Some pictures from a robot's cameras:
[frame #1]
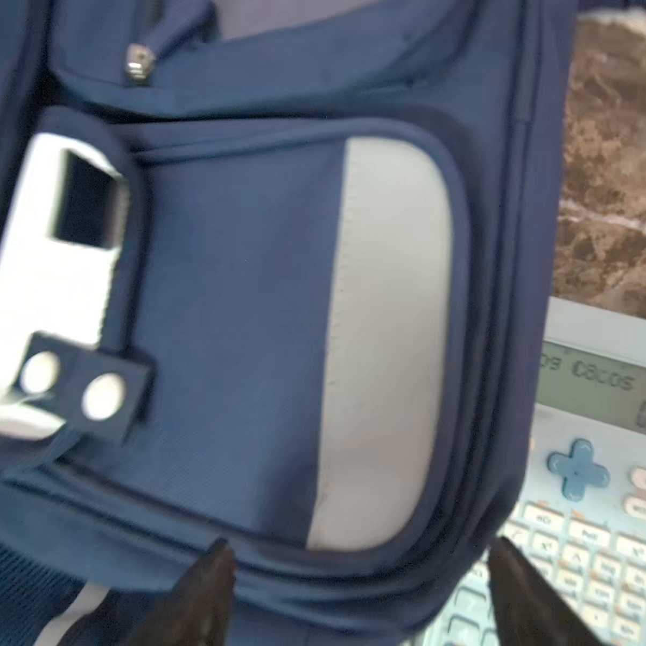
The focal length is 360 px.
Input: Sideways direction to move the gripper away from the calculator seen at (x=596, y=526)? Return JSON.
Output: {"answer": "left"}
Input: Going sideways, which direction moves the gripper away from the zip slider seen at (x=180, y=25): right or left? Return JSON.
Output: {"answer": "right"}
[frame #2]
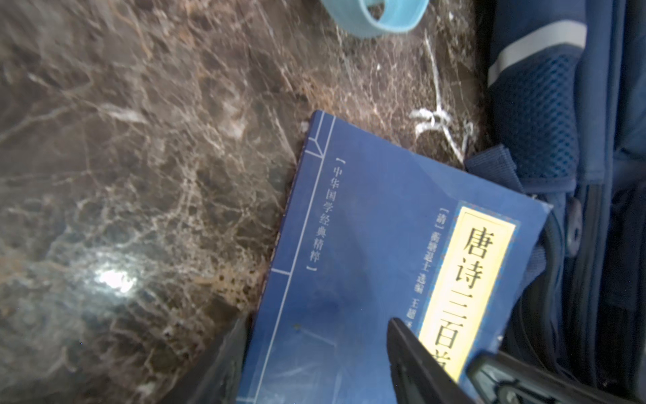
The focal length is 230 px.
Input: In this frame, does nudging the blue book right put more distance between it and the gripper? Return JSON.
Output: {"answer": true}
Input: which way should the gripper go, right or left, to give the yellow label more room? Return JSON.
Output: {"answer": "left"}
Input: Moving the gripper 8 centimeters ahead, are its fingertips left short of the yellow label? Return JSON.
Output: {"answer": false}
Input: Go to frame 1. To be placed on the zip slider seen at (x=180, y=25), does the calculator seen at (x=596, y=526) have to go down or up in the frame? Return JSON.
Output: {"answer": "up"}
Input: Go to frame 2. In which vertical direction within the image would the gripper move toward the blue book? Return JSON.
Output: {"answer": "up"}
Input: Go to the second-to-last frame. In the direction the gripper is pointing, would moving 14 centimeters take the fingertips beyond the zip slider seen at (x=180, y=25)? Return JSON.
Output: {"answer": true}
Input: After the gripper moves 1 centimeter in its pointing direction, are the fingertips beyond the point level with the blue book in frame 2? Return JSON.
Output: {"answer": false}
